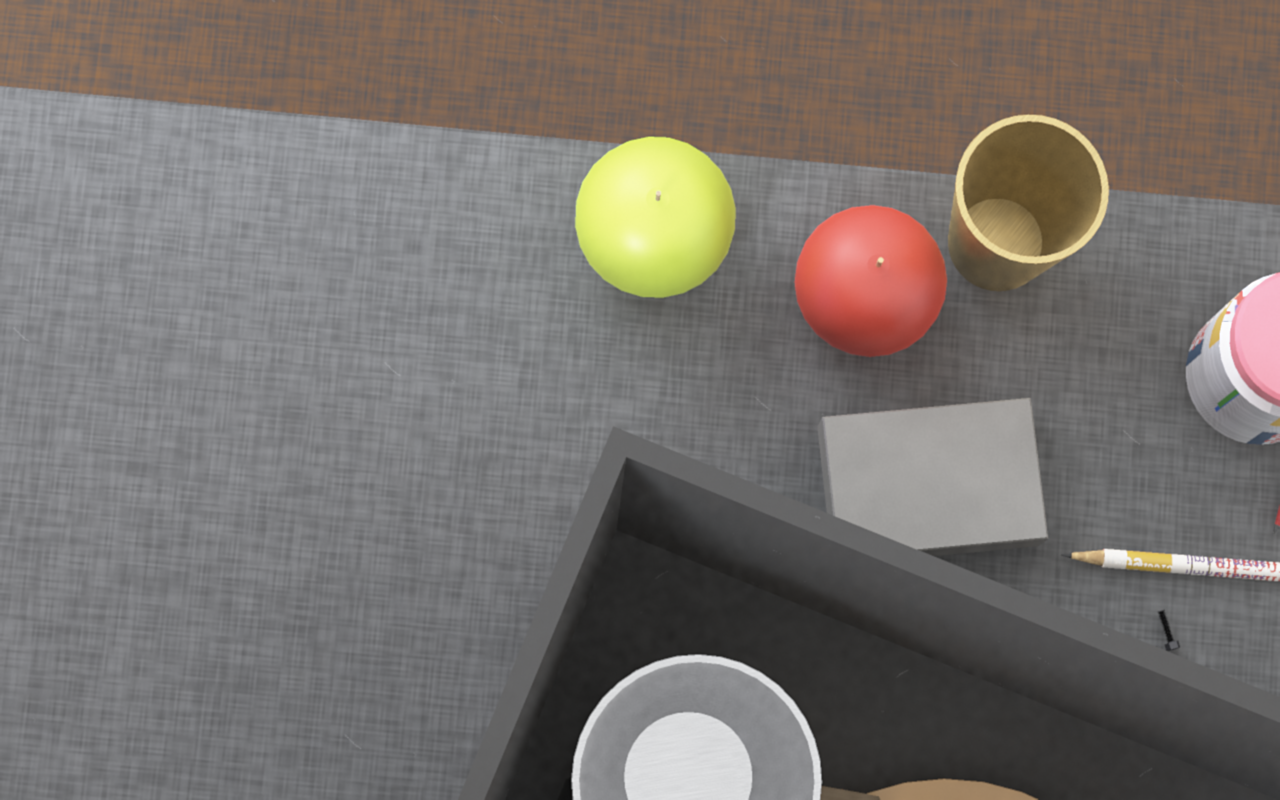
Can you tell how far the surface at [902, 784] is from the camera? Answer in metres. Digits only.
1.29
Please tell me the depth of the bolt near [1168, 633] as seen from the camera. Answer in metres. Digits only.
1.32
What's the z-distance of the box near [938, 475] from the camera? Answer in metres. Digits only.
1.31
